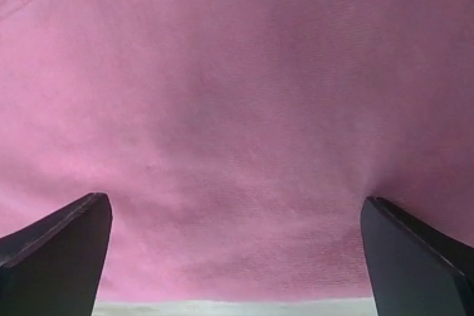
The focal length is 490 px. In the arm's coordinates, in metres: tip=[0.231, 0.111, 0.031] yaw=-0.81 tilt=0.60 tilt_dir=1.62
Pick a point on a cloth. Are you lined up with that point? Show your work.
Cloth: pixel (242, 42)
Going straight down, the gripper lands at: (259, 180)
Offset right in the picture ~ -0.007 m
Offset up in the picture ~ 0.046 m
Picture right, in the arm's axes = (cos(yaw), sin(yaw)) = (cos(-0.81), sin(-0.81)) = (0.689, -0.724)
Picture up, in the arm's axes = (-sin(yaw), cos(yaw)) = (0.724, 0.689)
Move = offset right * picture right + offset up * picture up = -0.007 * (0.689, -0.724) + 0.046 * (0.724, 0.689) = (0.028, 0.037) m
New position = tip + move = (0.231, 0.111) + (0.028, 0.037) = (0.259, 0.148) m
Length of the move = sqrt(0.028**2 + 0.037**2) = 0.046 m
Lined up (within 0.02 m)? 0.046 >= 0.02, so no
